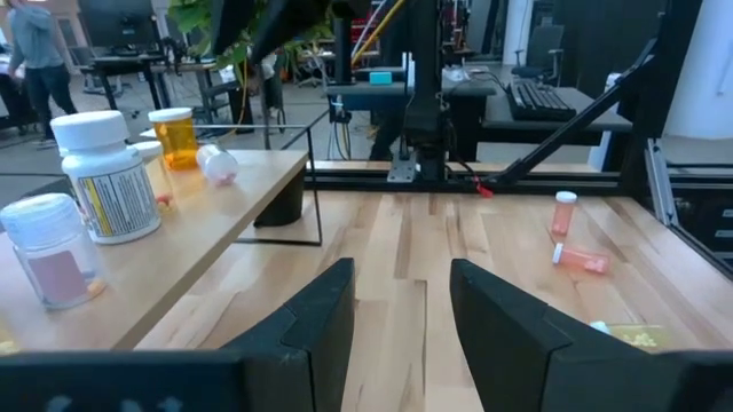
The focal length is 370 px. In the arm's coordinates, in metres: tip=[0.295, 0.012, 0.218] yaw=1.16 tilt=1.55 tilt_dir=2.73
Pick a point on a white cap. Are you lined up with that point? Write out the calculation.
White cap: at (93, 129)
Where the gripper would land if lowered vertically: below the image
Offset right in the image: about -0.197 m
Offset up in the image: about 0.155 m
Image right, in the arm's axes = (cos(yaw), sin(yaw)) = (cos(1.16), sin(1.16)) = (0.399, 0.917)
Image up, in the arm's axes = (-sin(yaw), cos(yaw)) = (-0.917, 0.399)
Move = offset right * image right + offset up * image up = -0.197 * (0.399, 0.917) + 0.155 * (-0.917, 0.399) = (-0.221, -0.119) m
New position = tip + move = (0.295, 0.012) + (-0.221, -0.119) = (0.074, -0.107) m
Distance to move = sqrt((-0.221)^2 + (-0.119)^2) = 0.251 m
Lined up (within 0.02 m)? 0.251 >= 0.02, so no
